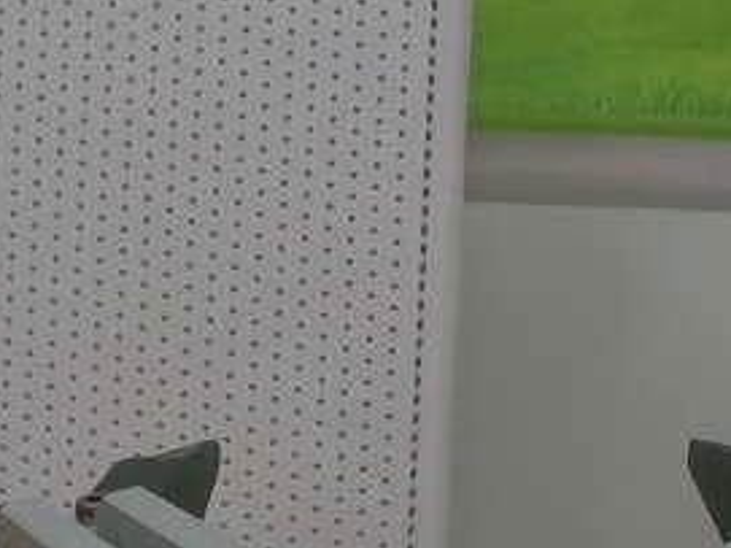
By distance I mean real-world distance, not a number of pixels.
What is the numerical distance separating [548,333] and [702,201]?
0.782 ft

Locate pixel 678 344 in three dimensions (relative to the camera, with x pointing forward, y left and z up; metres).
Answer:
(1.251, -0.369, -0.083)

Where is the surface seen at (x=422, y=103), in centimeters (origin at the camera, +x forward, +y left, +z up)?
(77.2, -4.1, 12.4)

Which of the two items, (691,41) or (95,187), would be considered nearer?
(95,187)

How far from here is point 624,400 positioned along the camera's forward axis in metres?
1.260

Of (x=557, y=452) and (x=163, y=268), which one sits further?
(x=557, y=452)

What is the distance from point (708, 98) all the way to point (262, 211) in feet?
2.204

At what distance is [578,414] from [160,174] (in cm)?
66.8

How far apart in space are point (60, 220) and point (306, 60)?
21.7cm

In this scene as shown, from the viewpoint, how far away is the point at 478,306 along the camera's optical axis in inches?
49.69

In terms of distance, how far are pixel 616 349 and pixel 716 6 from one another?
420 mm

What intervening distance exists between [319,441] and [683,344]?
2.022ft

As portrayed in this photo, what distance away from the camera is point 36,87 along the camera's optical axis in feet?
2.605

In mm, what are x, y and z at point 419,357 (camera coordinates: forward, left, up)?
(785, -40, -61)

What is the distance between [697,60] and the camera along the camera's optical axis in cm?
122.8

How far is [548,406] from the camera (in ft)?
4.158

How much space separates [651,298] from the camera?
1250 mm

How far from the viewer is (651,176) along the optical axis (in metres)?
1.241

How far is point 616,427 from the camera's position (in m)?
1.263

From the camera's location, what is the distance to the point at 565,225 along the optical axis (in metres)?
1.252

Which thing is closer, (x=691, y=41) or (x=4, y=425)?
(x=4, y=425)
